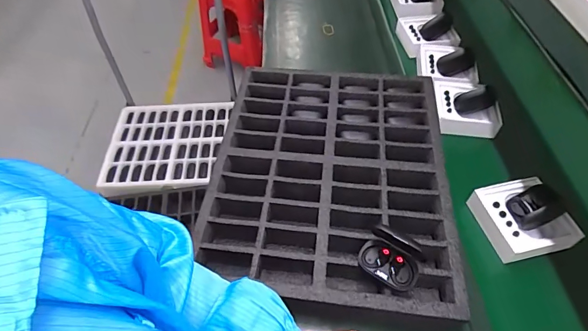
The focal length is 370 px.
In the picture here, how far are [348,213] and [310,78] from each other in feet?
1.24

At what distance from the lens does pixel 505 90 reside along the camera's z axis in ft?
3.58

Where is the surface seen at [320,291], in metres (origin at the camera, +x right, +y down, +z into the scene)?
(0.040, 0.189, 0.552)

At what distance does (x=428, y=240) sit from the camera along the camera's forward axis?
0.61 meters

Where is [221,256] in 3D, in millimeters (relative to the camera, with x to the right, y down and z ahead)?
(-119, 150, 601)

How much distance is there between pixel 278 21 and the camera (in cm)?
121.5

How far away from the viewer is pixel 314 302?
0.55m

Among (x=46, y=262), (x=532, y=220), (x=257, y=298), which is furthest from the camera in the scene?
(x=532, y=220)

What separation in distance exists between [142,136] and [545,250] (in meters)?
1.53

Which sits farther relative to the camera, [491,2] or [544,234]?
[491,2]

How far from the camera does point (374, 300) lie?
0.55 meters

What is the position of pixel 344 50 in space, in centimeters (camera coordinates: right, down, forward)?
(17.2, -39.5, 127.6)

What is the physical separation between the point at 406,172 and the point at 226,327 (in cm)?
45.9

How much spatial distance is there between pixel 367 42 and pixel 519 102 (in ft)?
1.69

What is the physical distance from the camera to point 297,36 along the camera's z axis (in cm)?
115.6

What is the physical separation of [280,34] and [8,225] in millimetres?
1113

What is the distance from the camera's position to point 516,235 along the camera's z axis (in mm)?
668

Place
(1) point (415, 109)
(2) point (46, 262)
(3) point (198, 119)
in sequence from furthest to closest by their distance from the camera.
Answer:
(3) point (198, 119) → (1) point (415, 109) → (2) point (46, 262)

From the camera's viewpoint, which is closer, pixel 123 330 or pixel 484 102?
pixel 123 330

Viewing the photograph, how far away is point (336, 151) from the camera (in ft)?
2.38

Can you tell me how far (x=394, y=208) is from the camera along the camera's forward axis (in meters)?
0.65

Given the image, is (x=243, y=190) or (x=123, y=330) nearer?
(x=123, y=330)
